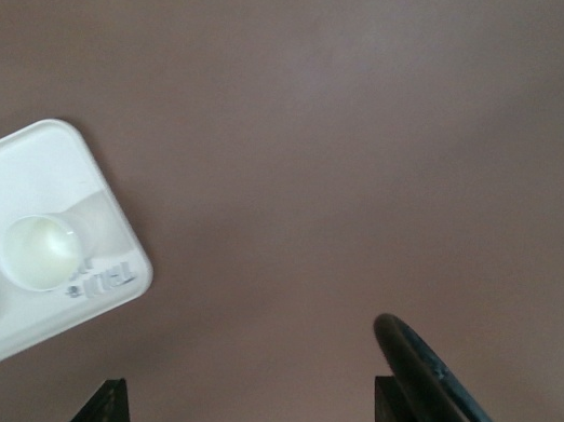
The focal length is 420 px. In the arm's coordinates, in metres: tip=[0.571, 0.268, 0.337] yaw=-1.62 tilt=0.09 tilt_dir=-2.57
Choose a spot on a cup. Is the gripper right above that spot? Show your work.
Cup: pixel (41, 249)
Going straight down, the gripper lands at: (251, 227)
Offset right in the image ≈ -0.239 m
Offset up in the image ≈ -0.020 m
Image right, in the arm's axes = (cos(yaw), sin(yaw)) = (cos(-1.62), sin(-1.62)) = (-0.049, -0.999)
Image up, in the arm's axes = (-sin(yaw), cos(yaw)) = (0.999, -0.049)
Move = offset right × image right + offset up × image up = -0.239 × (-0.049, -0.999) + (-0.020) × (0.999, -0.049) = (-0.008, 0.240) m
New position = tip + move = (0.571, 0.268) + (-0.008, 0.240) = (0.563, 0.508) m
Length of the move = √((-0.008)² + 0.240²) = 0.240 m
Lined up (within 0.02 m)? 0.240 ≥ 0.02, so no
